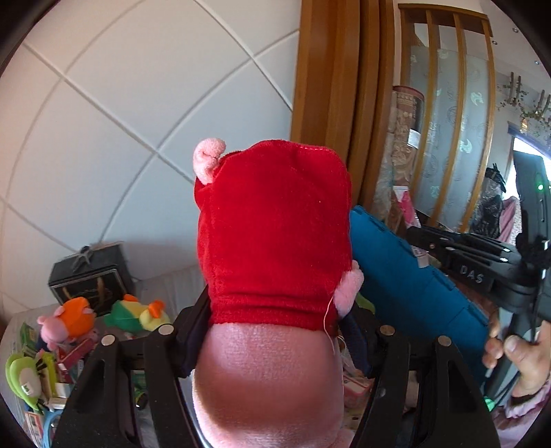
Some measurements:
closer to camera: the spot at pixel (371, 88) or the spot at pixel (293, 233)? Answer: spot at pixel (293, 233)
Pick the nearer of the spot at pixel (191, 68) and the spot at pixel (343, 281). Answer: spot at pixel (343, 281)
What's the distance from my viewpoint to the spot at pixel (183, 134), in inches? No need to be exact. Digits only. Answer: 20
